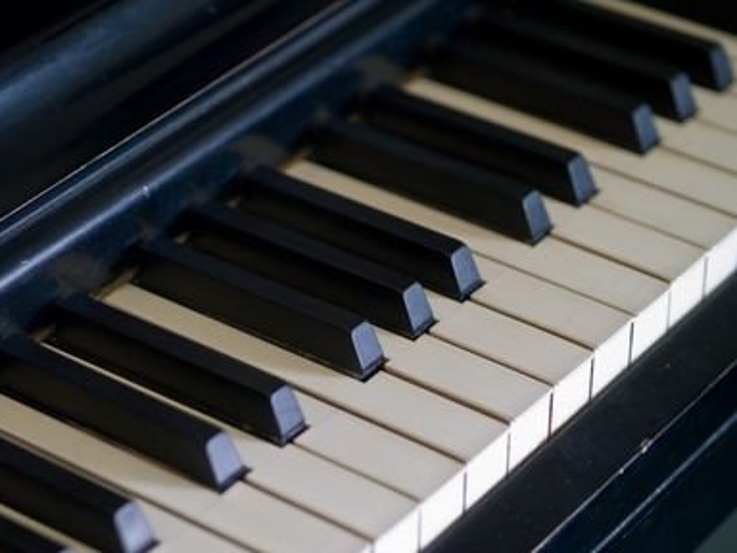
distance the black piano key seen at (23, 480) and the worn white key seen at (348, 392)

~111 mm

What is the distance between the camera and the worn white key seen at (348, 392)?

I'd say 1026 mm.

